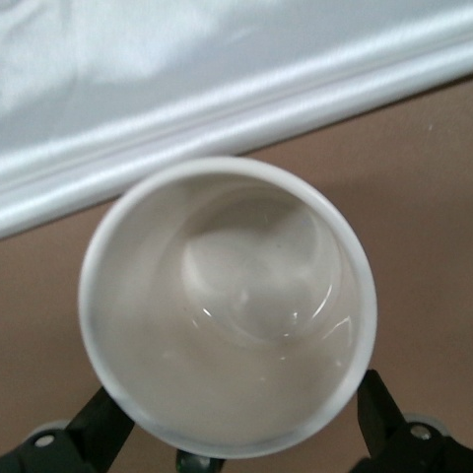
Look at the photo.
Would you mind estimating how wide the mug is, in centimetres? 9.8cm
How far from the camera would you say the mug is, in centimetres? 18.8cm
